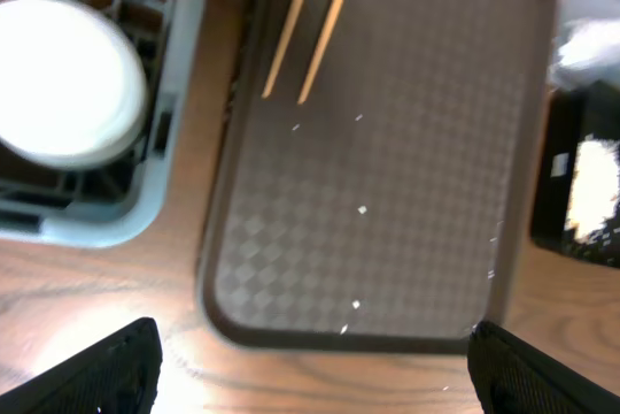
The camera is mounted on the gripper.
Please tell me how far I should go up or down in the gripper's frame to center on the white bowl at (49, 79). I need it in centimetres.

Up 5.5 cm

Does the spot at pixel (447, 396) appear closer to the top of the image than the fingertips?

Nope

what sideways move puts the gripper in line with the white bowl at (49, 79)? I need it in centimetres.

Left 9.5 cm

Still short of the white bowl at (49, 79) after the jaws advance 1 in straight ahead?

Yep

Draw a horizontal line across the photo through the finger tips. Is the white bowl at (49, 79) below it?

Nope

